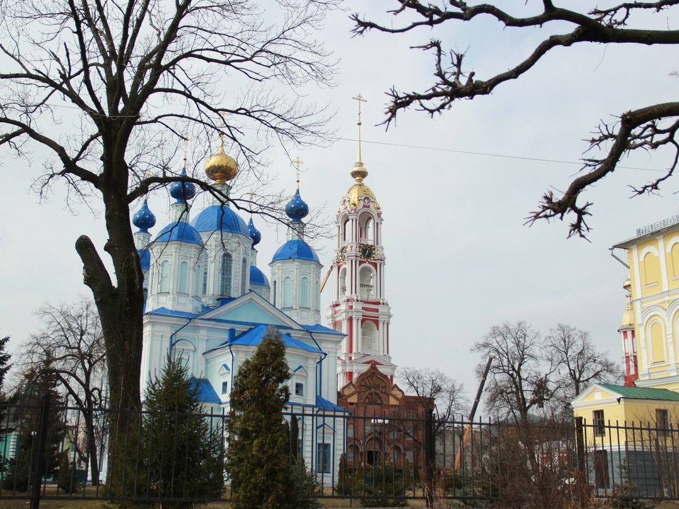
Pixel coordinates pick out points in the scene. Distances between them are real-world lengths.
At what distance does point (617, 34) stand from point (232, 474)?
6118mm

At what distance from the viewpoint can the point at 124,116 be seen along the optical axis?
36.7 feet

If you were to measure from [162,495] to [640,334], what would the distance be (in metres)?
30.6

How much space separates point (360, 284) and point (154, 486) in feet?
170

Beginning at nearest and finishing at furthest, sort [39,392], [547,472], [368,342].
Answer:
1. [547,472]
2. [39,392]
3. [368,342]

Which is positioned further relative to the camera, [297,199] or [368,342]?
[368,342]

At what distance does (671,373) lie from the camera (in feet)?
106

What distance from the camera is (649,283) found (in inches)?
1365

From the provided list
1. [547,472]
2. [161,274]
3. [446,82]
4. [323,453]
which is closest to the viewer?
[446,82]

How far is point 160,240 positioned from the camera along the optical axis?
37722 mm

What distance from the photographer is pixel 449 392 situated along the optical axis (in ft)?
185

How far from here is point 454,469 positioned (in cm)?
973

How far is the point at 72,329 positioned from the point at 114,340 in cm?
2557

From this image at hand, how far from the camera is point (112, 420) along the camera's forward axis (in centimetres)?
1003

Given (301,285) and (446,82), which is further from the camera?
(301,285)

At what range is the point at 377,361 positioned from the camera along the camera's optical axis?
188 feet

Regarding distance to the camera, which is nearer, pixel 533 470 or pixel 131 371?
pixel 533 470

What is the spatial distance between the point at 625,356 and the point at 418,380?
1684cm

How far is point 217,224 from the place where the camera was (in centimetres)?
4378

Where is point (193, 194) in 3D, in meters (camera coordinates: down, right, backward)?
(-1.12, -2.73, -13.32)

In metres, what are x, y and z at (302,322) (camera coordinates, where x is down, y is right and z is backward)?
(4.15, -2.26, -43.26)

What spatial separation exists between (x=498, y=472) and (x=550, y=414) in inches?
53.1

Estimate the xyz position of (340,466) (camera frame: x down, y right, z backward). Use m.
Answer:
(3.51, 0.02, -11.81)
